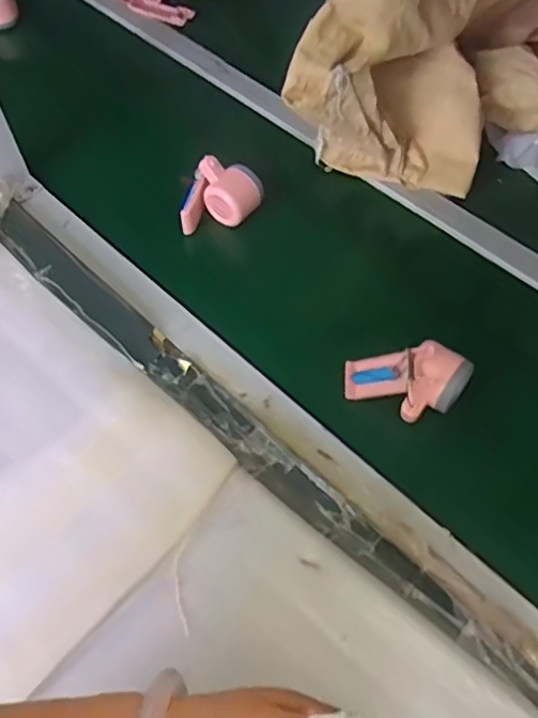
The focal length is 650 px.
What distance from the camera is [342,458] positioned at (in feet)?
2.107

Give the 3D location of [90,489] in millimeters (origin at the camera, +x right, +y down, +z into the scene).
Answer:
(-167, 122, 607)

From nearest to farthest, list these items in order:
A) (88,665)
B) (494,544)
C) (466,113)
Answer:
1. (88,665)
2. (466,113)
3. (494,544)

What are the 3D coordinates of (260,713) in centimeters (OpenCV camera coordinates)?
(-0.5, 20.4, 37.5)

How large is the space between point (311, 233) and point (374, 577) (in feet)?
1.624

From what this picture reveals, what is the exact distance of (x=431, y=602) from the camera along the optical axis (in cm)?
56.4

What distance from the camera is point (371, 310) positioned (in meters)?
0.975

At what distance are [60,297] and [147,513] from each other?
0.292m

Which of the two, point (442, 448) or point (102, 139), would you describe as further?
point (442, 448)

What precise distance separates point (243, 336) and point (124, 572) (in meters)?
0.416

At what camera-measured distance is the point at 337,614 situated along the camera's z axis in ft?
1.818

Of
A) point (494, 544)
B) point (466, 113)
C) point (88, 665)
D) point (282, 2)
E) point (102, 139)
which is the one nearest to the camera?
point (88, 665)

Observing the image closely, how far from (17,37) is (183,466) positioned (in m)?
0.857

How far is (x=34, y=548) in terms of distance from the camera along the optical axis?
58.4cm

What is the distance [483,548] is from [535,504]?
0.348 ft

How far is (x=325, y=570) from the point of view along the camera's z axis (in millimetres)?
579

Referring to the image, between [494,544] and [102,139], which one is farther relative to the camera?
[494,544]

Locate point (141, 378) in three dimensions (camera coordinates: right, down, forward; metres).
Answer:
(-0.127, 0.020, 0.648)

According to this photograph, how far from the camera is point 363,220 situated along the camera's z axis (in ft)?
2.994

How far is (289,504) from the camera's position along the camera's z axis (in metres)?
0.610

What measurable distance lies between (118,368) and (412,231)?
1.640 ft

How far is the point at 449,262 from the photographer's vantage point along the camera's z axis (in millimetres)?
969

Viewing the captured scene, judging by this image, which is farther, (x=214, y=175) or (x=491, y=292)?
(x=491, y=292)
